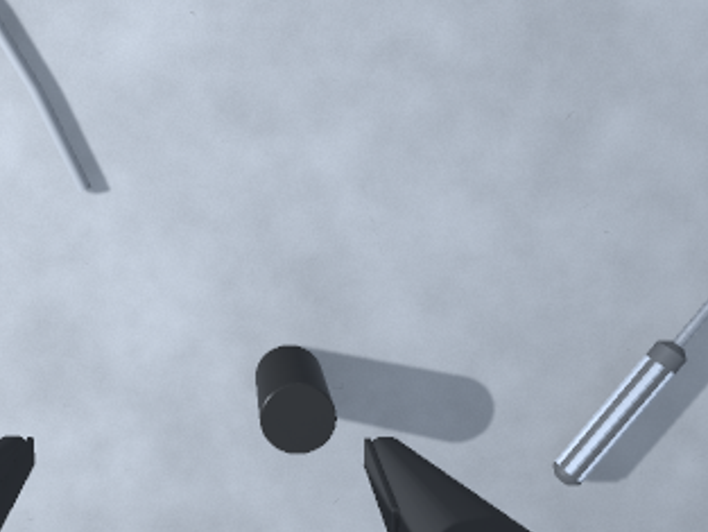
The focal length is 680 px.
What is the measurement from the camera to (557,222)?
0.289 m

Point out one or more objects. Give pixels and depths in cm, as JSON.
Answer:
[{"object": "screwdriver", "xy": [641, 388], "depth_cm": 30.1}, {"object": "cylinder", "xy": [295, 401], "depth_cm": 24.9}]

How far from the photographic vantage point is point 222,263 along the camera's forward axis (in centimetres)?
26.9

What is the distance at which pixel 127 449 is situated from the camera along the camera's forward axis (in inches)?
11.10

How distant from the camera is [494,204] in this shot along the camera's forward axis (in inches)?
11.12
